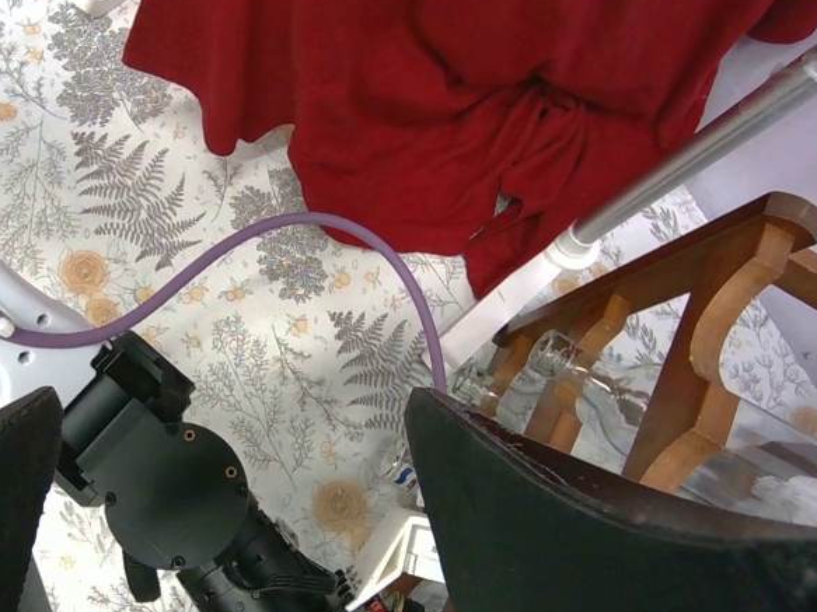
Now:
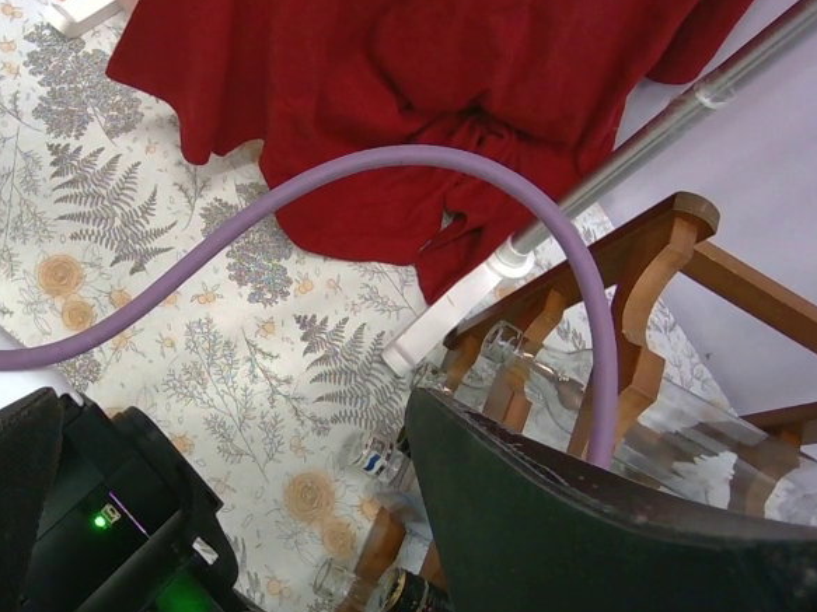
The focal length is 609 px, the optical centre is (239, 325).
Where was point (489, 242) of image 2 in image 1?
[548, 231]
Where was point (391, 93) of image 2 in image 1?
[438, 67]
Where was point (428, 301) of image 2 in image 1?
[476, 296]
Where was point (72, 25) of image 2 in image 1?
[96, 4]
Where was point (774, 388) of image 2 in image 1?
out of view
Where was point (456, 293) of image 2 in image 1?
[508, 287]
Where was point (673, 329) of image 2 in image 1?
[764, 324]
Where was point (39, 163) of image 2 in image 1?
[64, 153]
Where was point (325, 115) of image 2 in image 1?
[362, 96]
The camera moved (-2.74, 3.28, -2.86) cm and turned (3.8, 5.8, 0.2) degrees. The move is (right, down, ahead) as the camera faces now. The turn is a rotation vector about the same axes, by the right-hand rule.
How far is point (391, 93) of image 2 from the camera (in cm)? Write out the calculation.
In image 1: (438, 67)
Lens distortion: small
With the camera's turn undone = (438, 67) rotated by (-3.8, -5.8, -0.2) degrees = (367, 119)
Shift in y = 119 - 93 = 26 px
Pixels from centre = 119 - 325 = -206 px
Depth = (focal length * move down - pixels from centre * move ahead) / shift = (609 * 3.28 - (-206) * (-2.86)) / 26 = (1997.52 - 589.16) / 26 = 1408.36 / 26 = 54.2 cm
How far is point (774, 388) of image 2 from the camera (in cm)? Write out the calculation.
In image 1: out of view, so can't triangulate
Estimated depth ~ 59.8 cm
